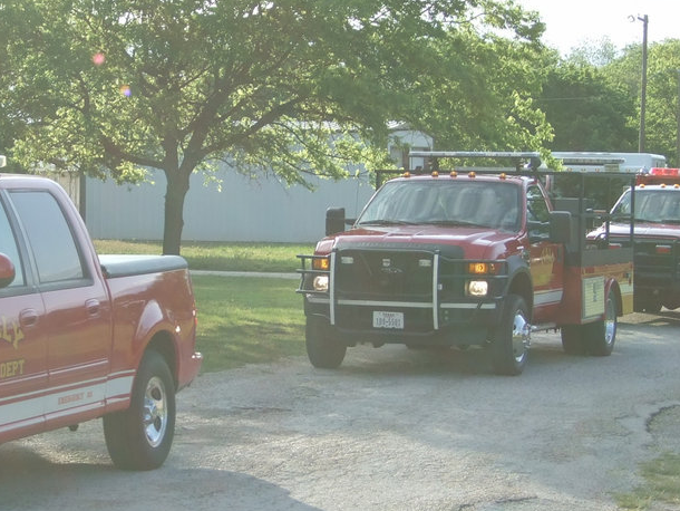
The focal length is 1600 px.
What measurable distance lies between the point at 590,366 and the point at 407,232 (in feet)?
9.05

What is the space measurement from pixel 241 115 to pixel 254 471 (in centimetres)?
1872

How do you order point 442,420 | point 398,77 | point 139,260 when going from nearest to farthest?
1. point 139,260
2. point 442,420
3. point 398,77

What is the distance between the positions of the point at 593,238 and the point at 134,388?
12225 mm

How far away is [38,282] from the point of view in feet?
29.9

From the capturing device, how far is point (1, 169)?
956cm

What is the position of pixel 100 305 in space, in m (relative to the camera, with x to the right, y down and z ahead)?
(-1.44, 0.30, 9.62)

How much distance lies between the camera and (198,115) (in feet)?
93.9

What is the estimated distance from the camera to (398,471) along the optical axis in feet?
34.3

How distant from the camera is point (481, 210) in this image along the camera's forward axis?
17368 millimetres

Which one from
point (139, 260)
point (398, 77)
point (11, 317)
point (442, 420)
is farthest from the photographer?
point (398, 77)

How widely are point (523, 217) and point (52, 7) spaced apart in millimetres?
10758

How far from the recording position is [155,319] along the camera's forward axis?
1027 centimetres

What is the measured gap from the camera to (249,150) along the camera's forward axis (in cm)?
3038

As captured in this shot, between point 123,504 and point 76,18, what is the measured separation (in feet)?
60.8

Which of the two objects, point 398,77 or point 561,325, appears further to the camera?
point 398,77

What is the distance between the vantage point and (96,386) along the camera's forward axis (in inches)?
375

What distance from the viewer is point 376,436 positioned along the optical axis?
12025mm

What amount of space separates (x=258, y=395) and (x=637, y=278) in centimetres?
1075

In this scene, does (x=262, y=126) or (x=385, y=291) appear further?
(x=262, y=126)

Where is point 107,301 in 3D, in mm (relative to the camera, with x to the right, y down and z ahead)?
(-1416, 282, 9708)

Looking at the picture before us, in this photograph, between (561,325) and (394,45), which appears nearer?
(561,325)

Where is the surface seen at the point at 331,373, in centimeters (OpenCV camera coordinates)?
(-9, 121, 1647)
